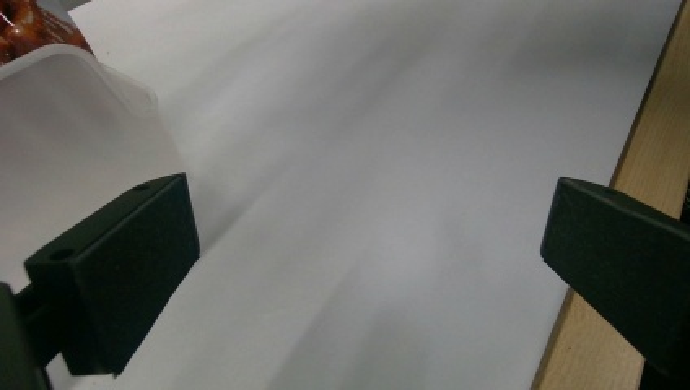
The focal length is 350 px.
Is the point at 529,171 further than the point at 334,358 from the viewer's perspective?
Yes

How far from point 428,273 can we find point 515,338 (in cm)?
3.9

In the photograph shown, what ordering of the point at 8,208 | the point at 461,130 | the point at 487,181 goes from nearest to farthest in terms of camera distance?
the point at 8,208 < the point at 487,181 < the point at 461,130

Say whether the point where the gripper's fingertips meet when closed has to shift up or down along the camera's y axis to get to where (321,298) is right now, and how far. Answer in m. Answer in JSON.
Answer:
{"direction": "down", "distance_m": 0.041}

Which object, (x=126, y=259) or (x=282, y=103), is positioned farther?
(x=282, y=103)

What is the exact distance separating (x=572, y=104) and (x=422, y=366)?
171 millimetres

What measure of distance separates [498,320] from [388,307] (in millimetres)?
42

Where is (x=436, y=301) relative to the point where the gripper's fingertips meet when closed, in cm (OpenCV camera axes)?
(2.7, 4.1, 3.0)

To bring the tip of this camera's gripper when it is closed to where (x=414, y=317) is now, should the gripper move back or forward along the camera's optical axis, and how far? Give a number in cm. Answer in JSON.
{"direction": "forward", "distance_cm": 2.7}

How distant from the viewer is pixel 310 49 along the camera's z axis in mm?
269

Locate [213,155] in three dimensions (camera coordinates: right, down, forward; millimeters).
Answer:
(-78, -24, 209)

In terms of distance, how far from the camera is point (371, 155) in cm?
19.6

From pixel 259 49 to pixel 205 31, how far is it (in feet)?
0.223

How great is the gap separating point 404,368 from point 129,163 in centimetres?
14.1

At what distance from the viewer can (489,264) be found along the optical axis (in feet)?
0.490

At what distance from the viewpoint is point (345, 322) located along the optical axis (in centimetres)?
14.1

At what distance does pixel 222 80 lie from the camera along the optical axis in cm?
25.7

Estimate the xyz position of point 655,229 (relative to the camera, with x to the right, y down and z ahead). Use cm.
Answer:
(5.7, 0.6, 6.5)

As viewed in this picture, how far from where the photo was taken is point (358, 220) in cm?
17.0

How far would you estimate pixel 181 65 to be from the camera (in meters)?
0.276

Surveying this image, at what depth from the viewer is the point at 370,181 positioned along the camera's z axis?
0.184 meters

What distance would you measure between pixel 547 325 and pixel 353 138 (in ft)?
0.429

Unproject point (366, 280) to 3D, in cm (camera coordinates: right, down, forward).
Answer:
(0.9, 3.6, 15.1)

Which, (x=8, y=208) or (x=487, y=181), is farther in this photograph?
(x=487, y=181)

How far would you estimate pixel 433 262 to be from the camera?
0.153 m

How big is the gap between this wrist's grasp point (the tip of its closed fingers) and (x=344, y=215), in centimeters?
6.3

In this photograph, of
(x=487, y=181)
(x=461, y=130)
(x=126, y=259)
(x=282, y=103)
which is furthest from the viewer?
(x=282, y=103)
